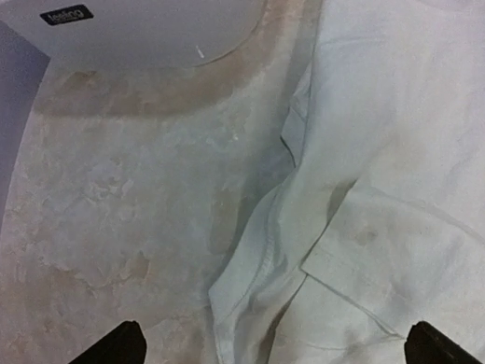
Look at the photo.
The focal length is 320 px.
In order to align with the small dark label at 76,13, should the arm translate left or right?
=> That's left.
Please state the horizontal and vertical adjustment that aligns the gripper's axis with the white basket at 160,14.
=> The gripper should go 3.0 inches to the left and 4.4 inches up.
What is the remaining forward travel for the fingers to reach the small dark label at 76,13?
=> 5.3 inches or so.
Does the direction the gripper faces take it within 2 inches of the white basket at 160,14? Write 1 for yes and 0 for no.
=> 0
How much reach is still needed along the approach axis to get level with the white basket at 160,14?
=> About 5.8 inches along the axis.
